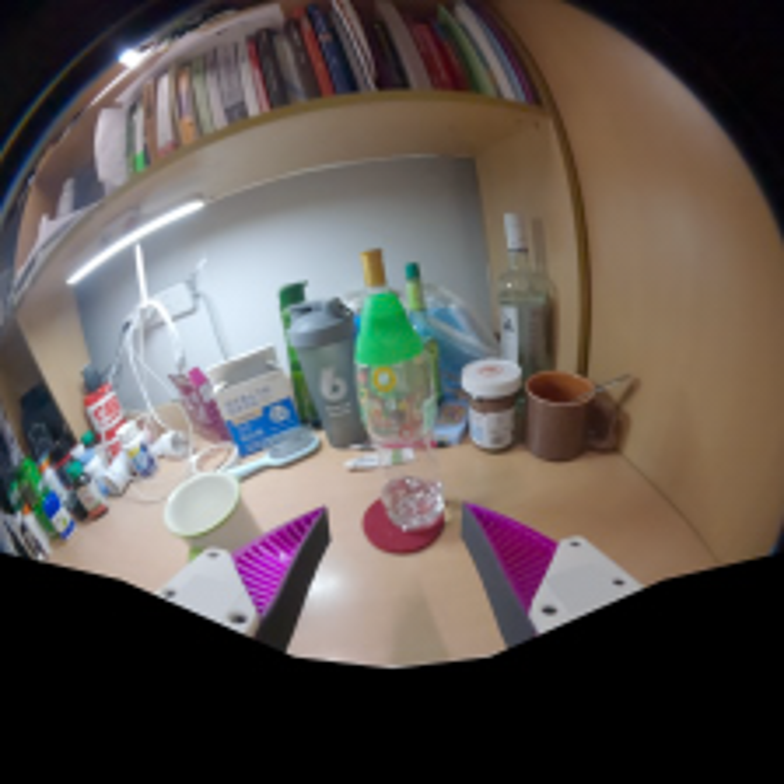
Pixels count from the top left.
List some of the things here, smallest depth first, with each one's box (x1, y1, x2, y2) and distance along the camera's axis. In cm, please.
red round coaster: [364, 500, 444, 553]; 30.5 cm
brown mug: [525, 371, 620, 462]; 32.4 cm
gray shaker bottle: [287, 298, 368, 448]; 37.8 cm
clear glass bottle: [497, 214, 553, 382]; 39.5 cm
green plastic bottle: [280, 280, 322, 427]; 44.8 cm

